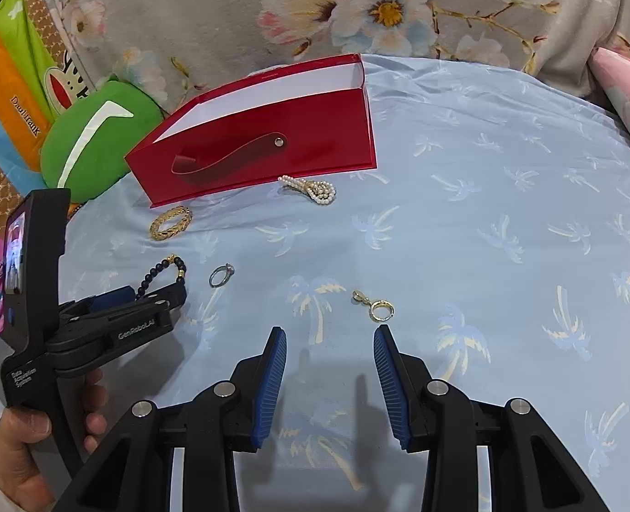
How far away does pixel (x=508, y=323) sit from the point where this was shot? Answer: It's roughly 14.5 cm from the lens.
Please give distance of pixel (x=508, y=323) from pixel (x=427, y=110). Answer: 36.3 cm
Please determine how far apart pixel (x=533, y=280) and pixel (x=261, y=434) are. Answer: 19.6 cm
How far into the scene is pixel (x=225, y=98), counting from the camera? Answer: The depth is 47.0 cm.
Pixel (x=386, y=417) is how far from pixel (x=225, y=98)? Answer: 56.1 cm
how about pixel (x=427, y=110), is it farther than 84 cm from the camera
Return a boolean. Answer: False
